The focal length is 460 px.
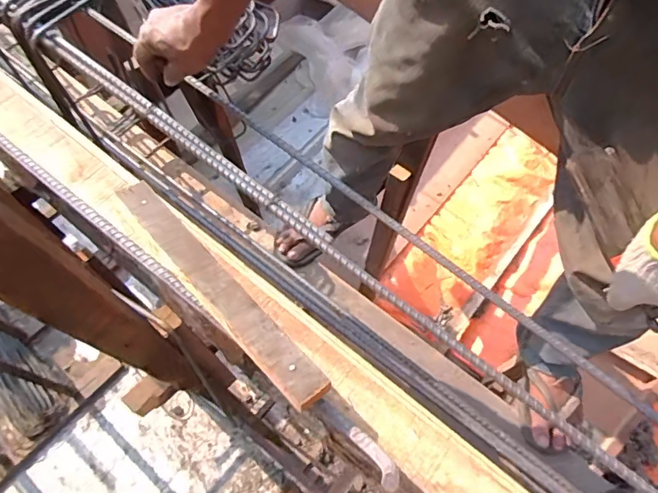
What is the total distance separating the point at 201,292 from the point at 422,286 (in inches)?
71.22

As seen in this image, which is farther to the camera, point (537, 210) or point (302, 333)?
point (537, 210)

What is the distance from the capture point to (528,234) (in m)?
2.236

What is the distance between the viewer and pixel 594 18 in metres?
0.431

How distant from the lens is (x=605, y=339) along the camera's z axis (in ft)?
2.346

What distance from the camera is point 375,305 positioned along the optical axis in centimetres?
94.8

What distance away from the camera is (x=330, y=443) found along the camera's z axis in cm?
79.9

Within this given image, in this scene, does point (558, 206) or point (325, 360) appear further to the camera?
point (558, 206)

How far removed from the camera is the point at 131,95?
627mm

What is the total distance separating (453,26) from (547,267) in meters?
1.888

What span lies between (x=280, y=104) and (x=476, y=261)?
1308 millimetres

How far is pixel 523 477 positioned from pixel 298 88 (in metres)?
2.274

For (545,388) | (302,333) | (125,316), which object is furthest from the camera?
(545,388)

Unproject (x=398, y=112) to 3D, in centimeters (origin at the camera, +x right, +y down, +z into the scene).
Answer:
(9.4, -18.1, 62.4)

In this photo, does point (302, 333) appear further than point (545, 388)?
No

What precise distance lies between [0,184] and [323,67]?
6.316ft

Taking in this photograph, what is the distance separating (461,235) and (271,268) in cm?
155.6

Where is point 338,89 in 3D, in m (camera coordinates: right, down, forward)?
(0.053, -0.873, 2.558)

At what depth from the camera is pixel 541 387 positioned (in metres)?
0.833

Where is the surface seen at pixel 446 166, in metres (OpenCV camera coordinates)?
(0.588, -0.398, 2.303)

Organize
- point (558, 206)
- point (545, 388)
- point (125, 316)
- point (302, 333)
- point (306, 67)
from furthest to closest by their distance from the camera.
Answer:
point (306, 67) > point (545, 388) > point (558, 206) > point (302, 333) > point (125, 316)

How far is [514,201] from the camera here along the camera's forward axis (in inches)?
90.34

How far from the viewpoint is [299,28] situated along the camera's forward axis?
2.671 meters
